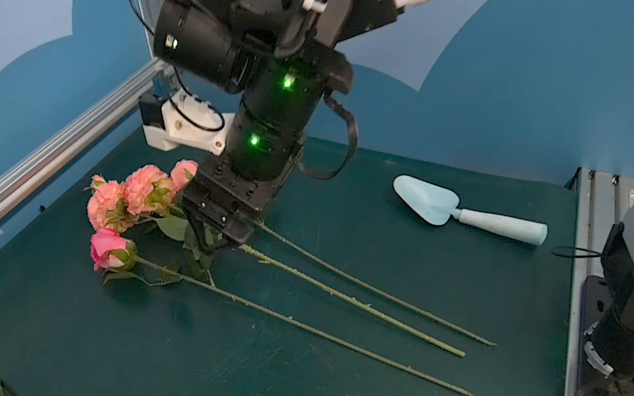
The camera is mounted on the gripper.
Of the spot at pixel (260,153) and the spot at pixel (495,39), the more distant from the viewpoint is the spot at pixel (495,39).
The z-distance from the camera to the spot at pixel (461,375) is 48.0 centimeters.
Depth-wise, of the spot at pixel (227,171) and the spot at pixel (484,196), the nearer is the spot at pixel (227,171).
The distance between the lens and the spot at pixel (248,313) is 52.3 centimeters.
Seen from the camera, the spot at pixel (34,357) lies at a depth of 46.7 centimeters.
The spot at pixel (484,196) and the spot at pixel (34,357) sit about 60.8 centimeters from each other.
